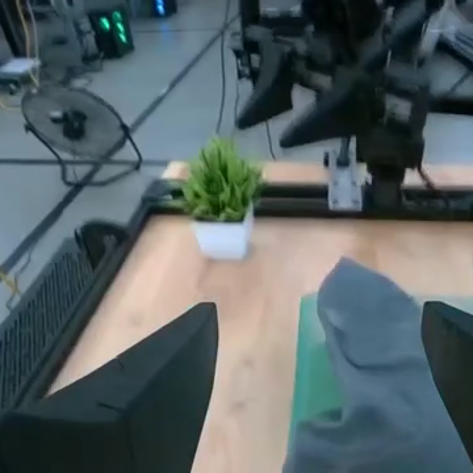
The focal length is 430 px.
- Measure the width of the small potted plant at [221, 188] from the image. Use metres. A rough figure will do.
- About 0.09 m.
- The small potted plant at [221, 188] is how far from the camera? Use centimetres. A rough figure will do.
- Looks like 51 cm.
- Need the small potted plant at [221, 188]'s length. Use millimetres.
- Best guess, 156 mm.
